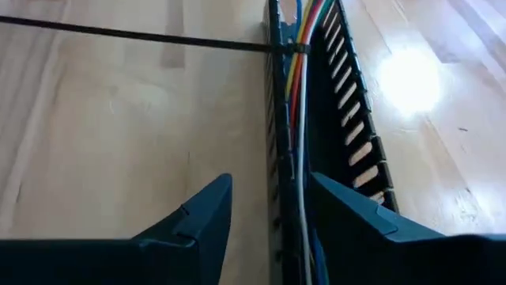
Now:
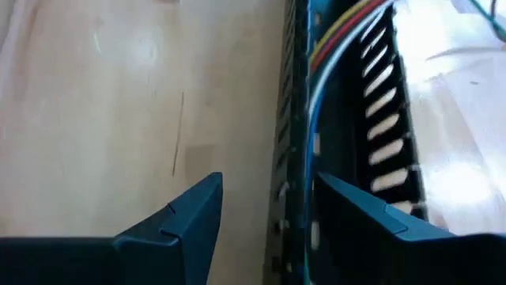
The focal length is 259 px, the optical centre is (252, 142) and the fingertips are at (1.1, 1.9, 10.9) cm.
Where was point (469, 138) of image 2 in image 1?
[457, 176]
